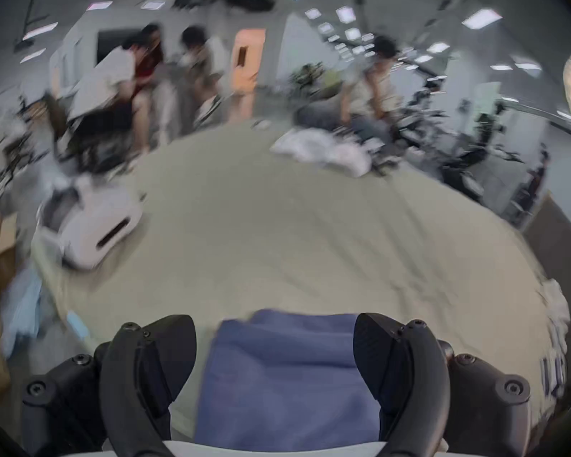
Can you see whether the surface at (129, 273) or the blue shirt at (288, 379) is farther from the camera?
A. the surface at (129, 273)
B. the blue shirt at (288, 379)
A
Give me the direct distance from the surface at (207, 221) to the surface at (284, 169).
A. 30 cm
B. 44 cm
A
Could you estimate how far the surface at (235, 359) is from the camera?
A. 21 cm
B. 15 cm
A
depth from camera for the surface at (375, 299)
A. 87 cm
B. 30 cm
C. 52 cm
B
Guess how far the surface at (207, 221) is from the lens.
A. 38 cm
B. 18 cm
A
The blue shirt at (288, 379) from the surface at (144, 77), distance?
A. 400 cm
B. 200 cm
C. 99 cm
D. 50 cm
B
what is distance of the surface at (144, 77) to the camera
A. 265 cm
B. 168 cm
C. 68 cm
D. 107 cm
D
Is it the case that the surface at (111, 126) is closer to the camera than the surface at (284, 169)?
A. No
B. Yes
A
